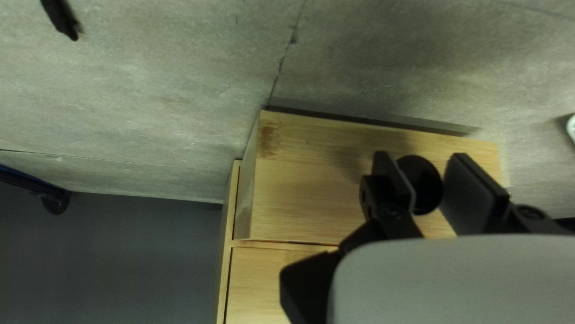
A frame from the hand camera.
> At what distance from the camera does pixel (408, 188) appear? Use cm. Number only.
12.2
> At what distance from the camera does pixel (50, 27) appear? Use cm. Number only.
13.8
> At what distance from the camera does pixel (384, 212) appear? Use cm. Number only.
11.4
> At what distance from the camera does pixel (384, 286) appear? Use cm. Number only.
7.0
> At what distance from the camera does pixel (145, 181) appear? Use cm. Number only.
48.2
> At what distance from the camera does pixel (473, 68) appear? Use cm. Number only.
14.9
